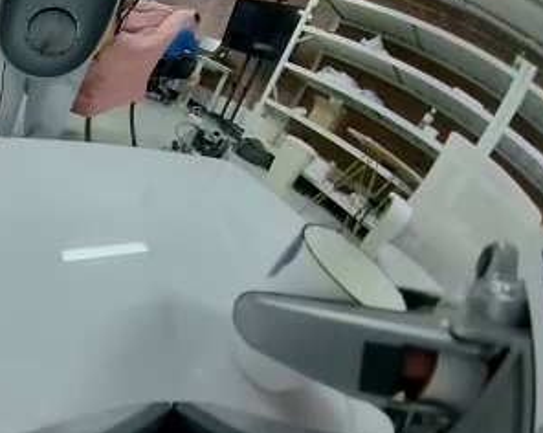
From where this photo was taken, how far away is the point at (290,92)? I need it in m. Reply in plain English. The point at (290,92) lies at roughly 3.423 m from the camera.
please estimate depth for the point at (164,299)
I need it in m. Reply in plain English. In this image, the depth of the point at (164,299) is roughly 0.185 m.
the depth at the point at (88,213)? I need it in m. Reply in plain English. The camera sees the point at (88,213) at a depth of 0.209 m.
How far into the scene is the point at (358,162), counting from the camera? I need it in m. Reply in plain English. The point at (358,162) has a depth from the camera of 2.901 m.
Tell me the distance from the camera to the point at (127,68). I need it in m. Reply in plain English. From the lens, the point at (127,68) is about 0.997 m away.
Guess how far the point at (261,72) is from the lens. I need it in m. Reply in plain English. The estimated depth of the point at (261,72) from the camera is 3.522 m.
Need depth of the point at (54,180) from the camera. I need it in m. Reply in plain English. The point at (54,180) has a depth from the camera of 0.216 m.
